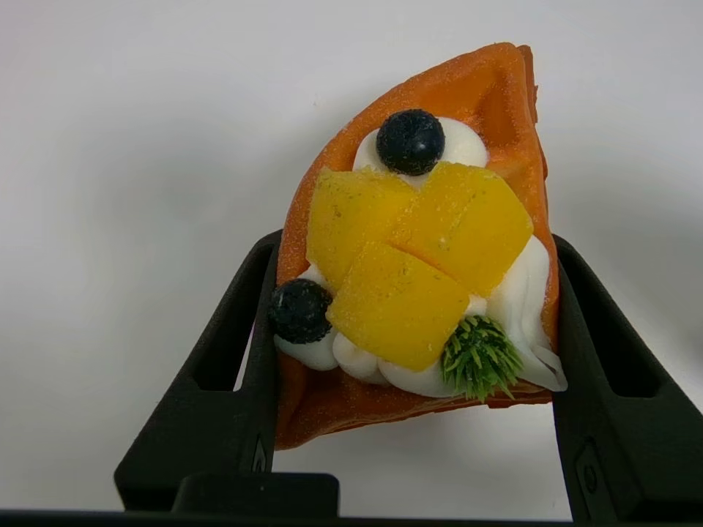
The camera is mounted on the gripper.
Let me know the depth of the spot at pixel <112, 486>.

17.9 cm

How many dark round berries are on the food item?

Two

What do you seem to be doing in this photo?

Gripping a topped waffle piece

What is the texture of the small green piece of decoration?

Spiky, like short needles

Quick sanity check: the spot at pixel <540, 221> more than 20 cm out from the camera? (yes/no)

no

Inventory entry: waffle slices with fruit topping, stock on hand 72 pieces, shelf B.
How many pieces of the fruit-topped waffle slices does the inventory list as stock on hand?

The inventory lists 72 pieces on hand.

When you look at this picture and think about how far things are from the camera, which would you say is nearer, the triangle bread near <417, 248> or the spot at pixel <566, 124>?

the triangle bread near <417, 248>

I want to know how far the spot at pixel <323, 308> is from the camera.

9.6 cm

